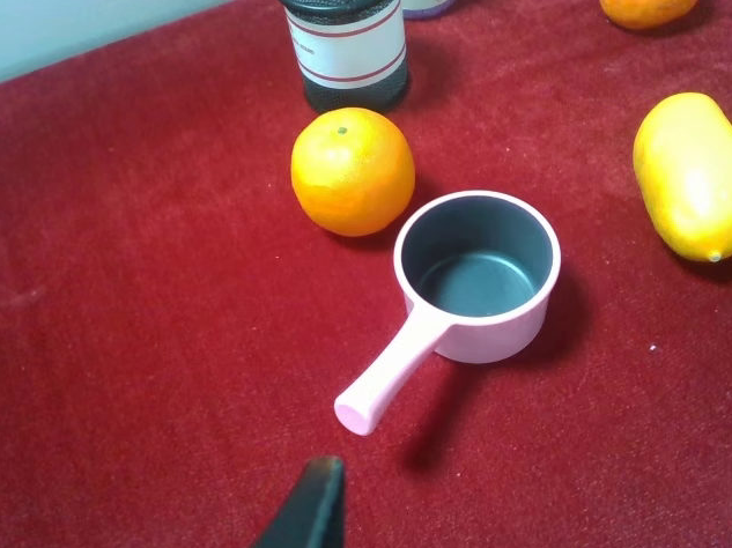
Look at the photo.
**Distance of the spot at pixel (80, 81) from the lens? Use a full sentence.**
The spot at pixel (80, 81) is at a depth of 21.9in.

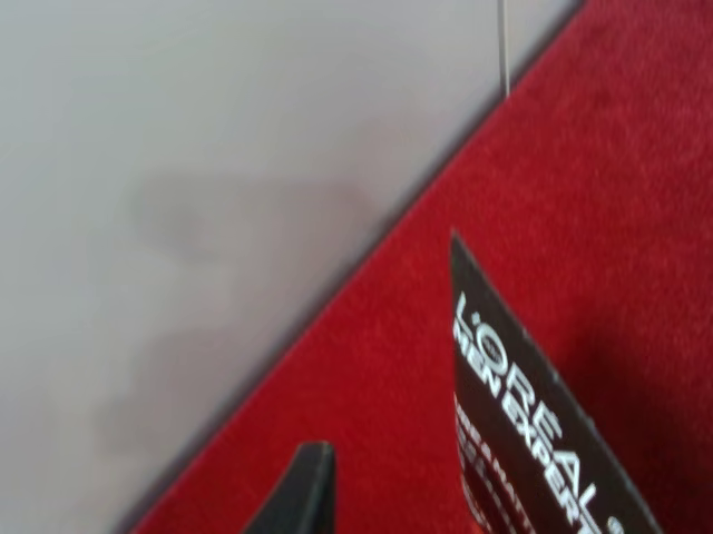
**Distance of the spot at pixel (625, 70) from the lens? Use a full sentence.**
The spot at pixel (625, 70) is at a depth of 12.5in.

